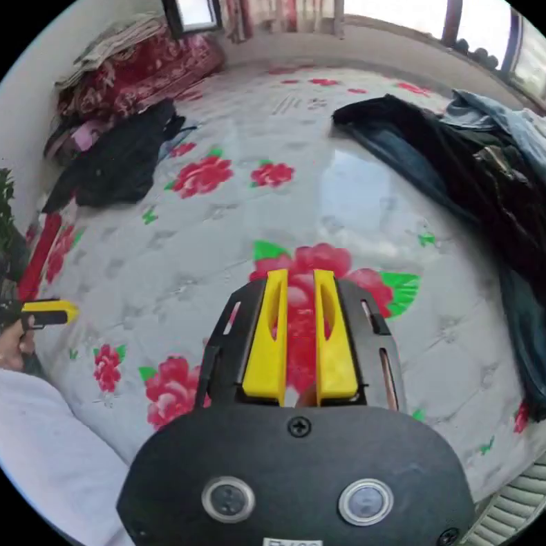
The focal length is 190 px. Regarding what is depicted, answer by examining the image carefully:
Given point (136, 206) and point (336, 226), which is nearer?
point (336, 226)

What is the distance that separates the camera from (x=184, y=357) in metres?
0.22

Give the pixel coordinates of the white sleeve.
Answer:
[21,437]

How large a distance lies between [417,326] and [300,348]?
15.2 cm

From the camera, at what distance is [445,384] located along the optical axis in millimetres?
159

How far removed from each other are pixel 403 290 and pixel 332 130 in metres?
0.41

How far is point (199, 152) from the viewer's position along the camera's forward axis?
0.42 meters

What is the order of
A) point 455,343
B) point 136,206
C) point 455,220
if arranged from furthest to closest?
point 136,206 > point 455,220 > point 455,343

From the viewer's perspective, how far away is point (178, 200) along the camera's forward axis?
13.81 inches

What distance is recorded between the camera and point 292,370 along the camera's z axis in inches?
7.87

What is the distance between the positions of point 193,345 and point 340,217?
273 mm

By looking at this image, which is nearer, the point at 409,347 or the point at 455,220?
the point at 409,347

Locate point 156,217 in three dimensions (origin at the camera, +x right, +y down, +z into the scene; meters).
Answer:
(-0.233, -0.110, 0.343)

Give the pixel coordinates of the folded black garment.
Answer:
(122, 155)

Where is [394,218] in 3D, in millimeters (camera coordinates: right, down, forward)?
(192, -90, 264)

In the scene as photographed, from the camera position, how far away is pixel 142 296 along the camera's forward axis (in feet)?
0.90

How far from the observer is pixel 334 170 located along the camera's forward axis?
1.060ft

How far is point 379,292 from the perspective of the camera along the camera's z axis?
0.731 feet

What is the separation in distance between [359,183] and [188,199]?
1.050 ft

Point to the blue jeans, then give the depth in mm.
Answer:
[415,166], 274 mm
